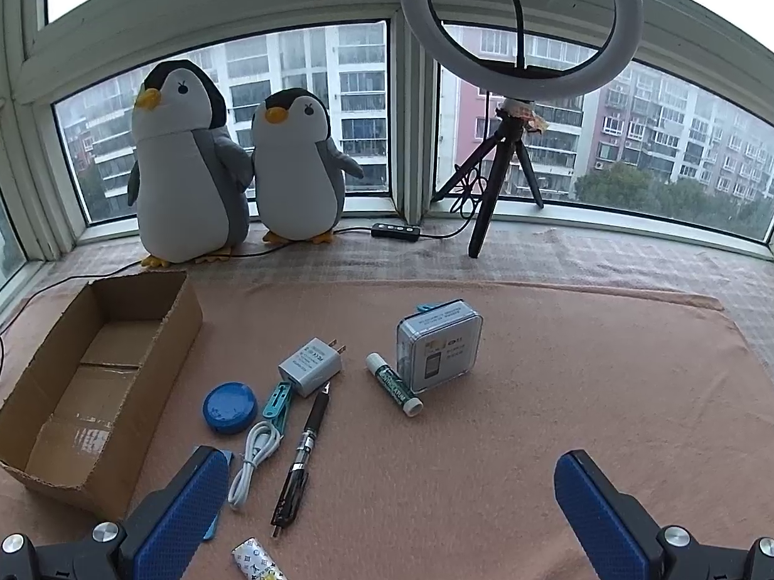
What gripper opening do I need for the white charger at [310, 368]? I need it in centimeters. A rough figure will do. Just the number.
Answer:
5
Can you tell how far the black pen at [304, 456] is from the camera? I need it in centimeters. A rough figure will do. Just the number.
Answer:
29
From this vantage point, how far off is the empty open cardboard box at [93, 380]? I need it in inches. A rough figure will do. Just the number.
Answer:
13
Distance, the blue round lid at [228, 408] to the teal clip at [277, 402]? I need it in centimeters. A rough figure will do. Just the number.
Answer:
5
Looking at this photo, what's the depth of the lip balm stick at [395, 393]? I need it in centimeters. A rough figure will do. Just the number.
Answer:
33
